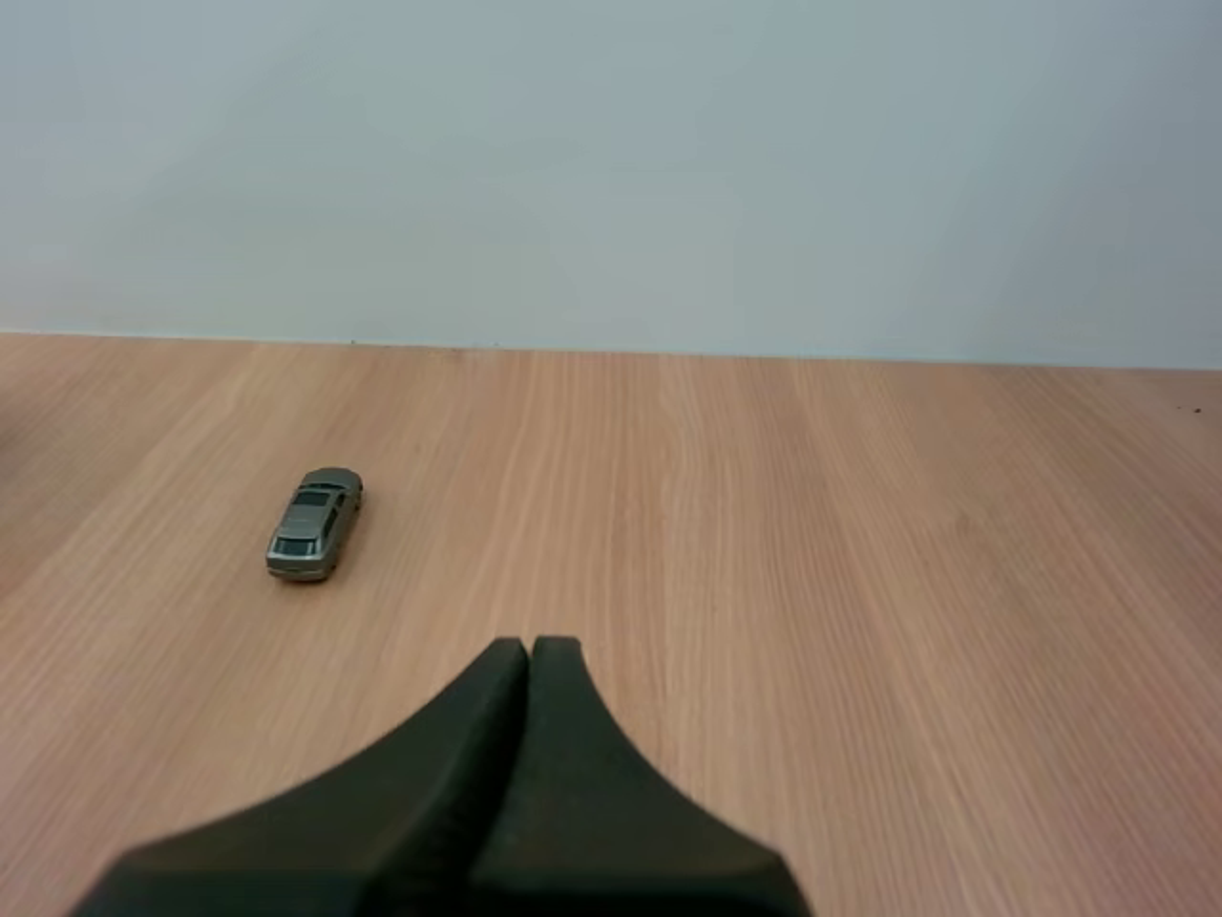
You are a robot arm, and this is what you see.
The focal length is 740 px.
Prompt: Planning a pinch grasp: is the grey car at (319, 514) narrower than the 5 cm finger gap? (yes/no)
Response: Yes.

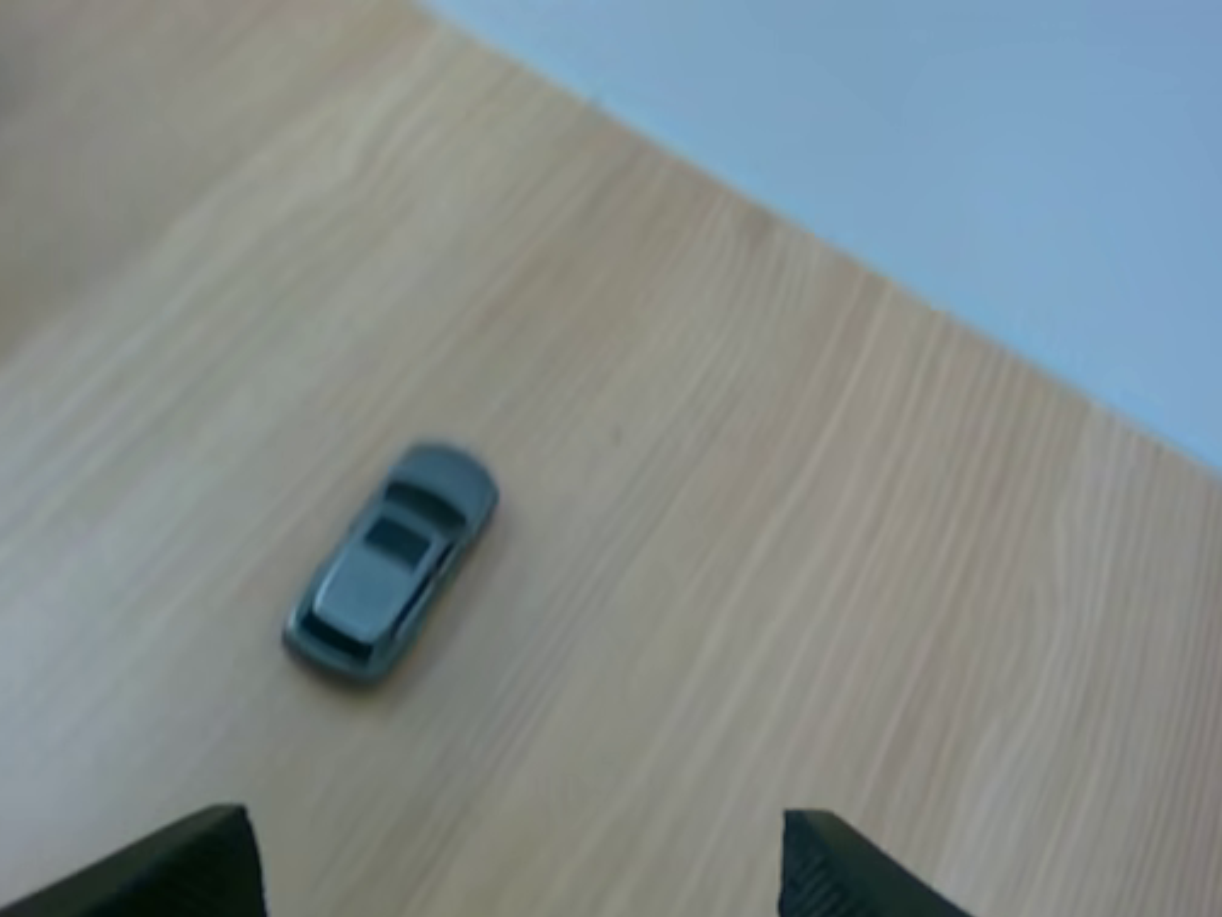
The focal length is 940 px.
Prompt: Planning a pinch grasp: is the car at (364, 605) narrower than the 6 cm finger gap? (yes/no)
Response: Yes.

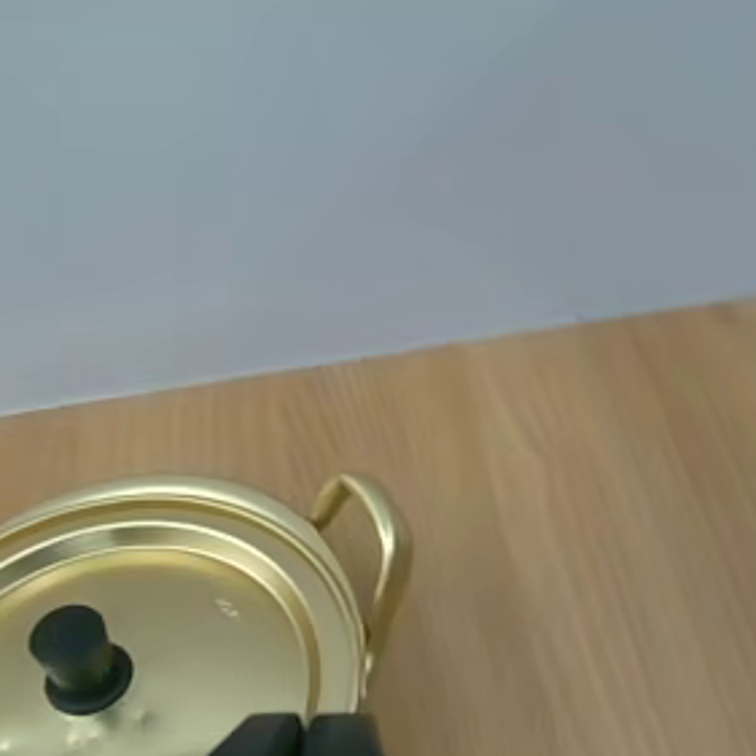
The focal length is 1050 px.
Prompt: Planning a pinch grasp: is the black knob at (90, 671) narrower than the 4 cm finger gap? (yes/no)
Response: Yes.

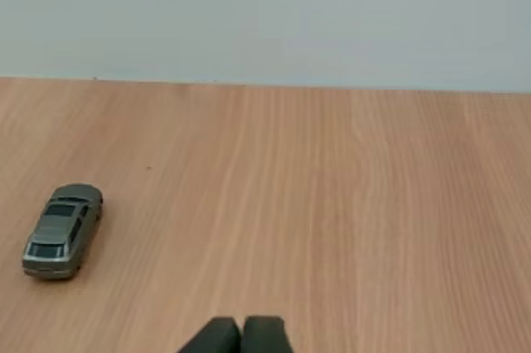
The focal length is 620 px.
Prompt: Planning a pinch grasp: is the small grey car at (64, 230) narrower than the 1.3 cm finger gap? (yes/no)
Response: No.

